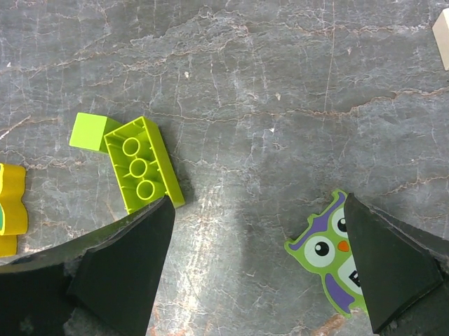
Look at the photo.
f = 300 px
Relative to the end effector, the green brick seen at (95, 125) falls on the left.
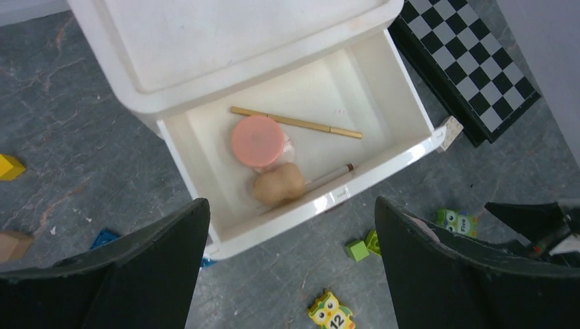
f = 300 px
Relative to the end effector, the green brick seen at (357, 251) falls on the right.
